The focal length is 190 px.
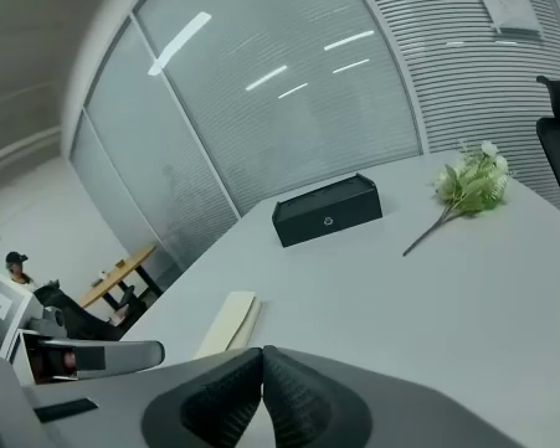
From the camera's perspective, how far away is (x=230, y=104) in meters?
0.953

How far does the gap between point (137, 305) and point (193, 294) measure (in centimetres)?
113.1

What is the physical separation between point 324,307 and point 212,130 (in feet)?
3.761

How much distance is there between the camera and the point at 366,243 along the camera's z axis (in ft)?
1.153

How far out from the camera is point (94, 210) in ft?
6.404

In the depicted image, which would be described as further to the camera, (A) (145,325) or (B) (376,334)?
(A) (145,325)

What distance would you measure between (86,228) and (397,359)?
3.238 metres

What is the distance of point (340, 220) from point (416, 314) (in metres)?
0.267

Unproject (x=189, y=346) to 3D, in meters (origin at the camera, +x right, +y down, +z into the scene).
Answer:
(-0.160, 0.216, 0.267)

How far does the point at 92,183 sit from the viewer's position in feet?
5.625

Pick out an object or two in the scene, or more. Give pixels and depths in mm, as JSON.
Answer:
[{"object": "black case", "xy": [327, 210], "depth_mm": 421}]

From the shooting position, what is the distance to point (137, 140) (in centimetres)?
123.1

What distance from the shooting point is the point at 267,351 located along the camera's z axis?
89mm

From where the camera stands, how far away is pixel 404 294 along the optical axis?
0.710 feet

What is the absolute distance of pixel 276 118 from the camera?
928 mm

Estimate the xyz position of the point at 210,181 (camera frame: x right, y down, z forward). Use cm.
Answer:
(-46.1, -29.3, 121.8)

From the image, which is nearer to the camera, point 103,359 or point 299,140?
point 103,359

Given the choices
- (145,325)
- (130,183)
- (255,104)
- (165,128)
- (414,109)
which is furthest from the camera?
(130,183)
